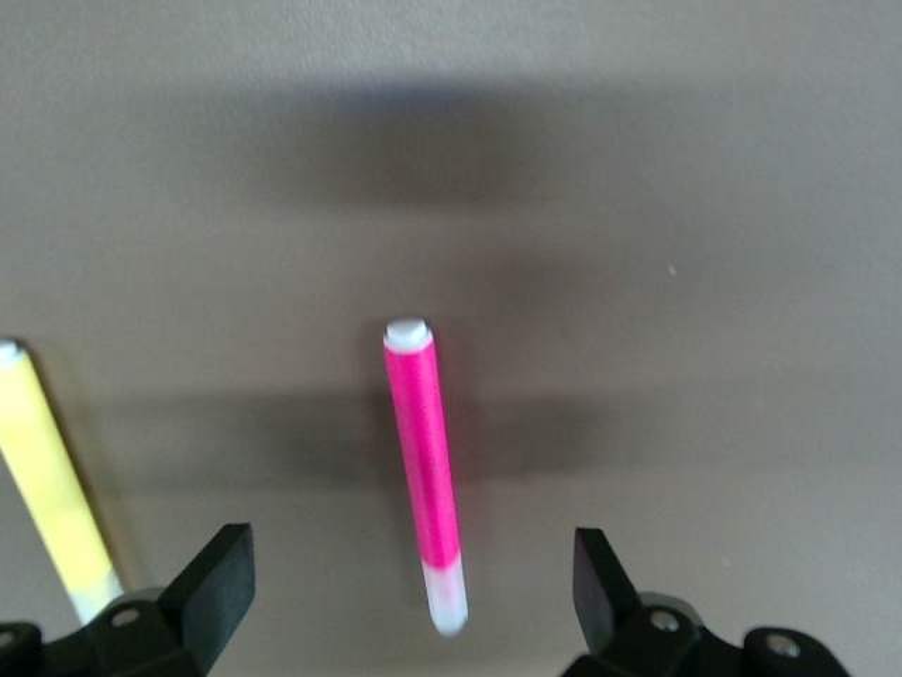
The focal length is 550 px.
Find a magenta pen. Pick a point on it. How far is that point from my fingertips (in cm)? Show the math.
Where the fingertips would meet: pixel (418, 539), depth ≈ 16.4 cm
Magenta pen: pixel (424, 467), depth ≈ 18.8 cm
Forward = object depth − fingertip depth = 18.8 − 16.4 = 2.4 cm
Right of the fingertips ≈ 0.1 cm
Down from the fingertips ≈ -1.6 cm
Total distance = √(forward² + right² + down²) = √(2.4² + 0.1² + (-1.6)²) = 2.9 cm
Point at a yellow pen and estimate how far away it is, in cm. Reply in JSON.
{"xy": [50, 488], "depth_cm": 18.6}
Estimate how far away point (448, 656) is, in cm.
24.0
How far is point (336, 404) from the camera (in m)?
0.19
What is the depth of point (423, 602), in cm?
22.6
